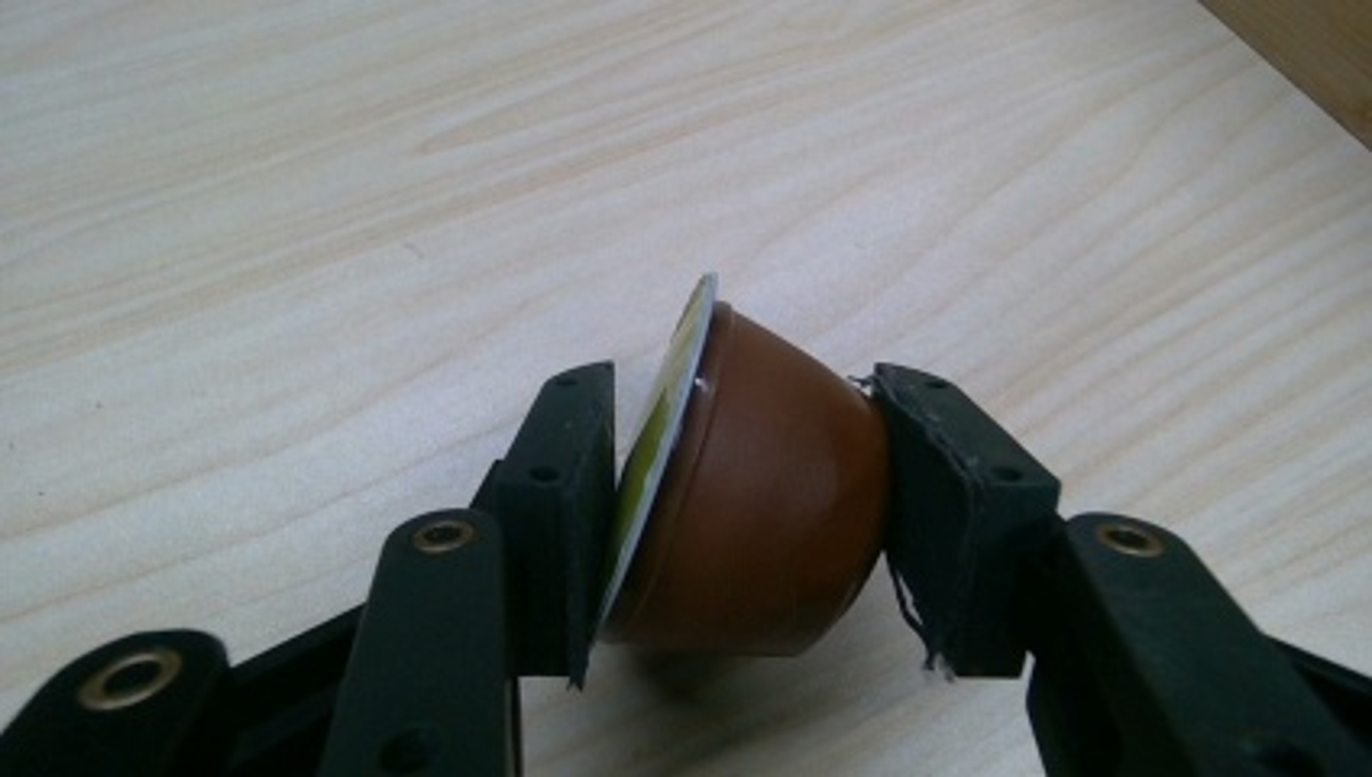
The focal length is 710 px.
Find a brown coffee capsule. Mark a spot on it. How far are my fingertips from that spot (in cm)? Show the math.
Where the fingertips would meet: at (746, 435), depth ≈ 11.4 cm
Brown coffee capsule: at (758, 545), depth ≈ 7.8 cm
Ahead = object depth - fingertip depth = 7.8 - 11.4 = -3.6 cm
Right of the fingertips ≈ -0.2 cm
Down from the fingertips ≈ 1.0 cm
Straight-line distance = √(ahead² + right² + down²) = √((-3.6)² + (-0.2)² + 1.0²) = 3.7 cm
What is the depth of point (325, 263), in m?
0.14
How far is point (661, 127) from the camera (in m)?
0.16
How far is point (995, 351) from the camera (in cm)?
13.5
